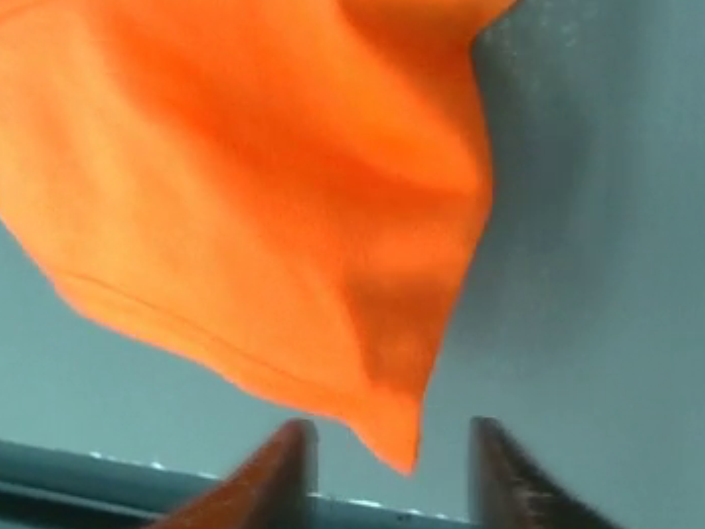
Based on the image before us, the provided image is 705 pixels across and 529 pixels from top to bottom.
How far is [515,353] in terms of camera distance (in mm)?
206

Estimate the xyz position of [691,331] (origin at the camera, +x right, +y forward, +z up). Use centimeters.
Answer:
(8.2, 18.4, -1.6)

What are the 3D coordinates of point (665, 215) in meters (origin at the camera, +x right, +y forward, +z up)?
(0.071, 0.177, 0.011)

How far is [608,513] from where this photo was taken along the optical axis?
213 mm

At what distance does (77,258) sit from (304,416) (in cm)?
8.2

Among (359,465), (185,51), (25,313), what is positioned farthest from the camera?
(25,313)

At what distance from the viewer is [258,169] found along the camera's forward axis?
0.605ft

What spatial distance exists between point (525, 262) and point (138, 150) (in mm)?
96

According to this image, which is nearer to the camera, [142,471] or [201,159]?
[201,159]

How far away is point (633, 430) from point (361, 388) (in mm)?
76

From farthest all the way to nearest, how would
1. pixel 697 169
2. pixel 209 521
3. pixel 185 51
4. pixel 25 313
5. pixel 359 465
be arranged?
pixel 25 313 > pixel 359 465 > pixel 185 51 > pixel 697 169 > pixel 209 521

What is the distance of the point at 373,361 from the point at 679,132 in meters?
0.084

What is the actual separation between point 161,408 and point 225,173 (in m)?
0.111

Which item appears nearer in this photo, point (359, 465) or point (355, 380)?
point (355, 380)

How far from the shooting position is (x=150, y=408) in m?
0.267

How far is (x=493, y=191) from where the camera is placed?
19.2 centimetres

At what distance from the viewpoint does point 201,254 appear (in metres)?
0.190

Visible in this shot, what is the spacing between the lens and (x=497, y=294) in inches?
7.94

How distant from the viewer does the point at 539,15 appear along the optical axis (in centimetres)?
17.2

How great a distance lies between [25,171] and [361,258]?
93 millimetres

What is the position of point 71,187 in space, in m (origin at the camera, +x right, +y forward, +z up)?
(-0.069, 0.204, 0.019)

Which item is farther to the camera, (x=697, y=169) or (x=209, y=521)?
(x=697, y=169)

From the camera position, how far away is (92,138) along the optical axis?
199 mm
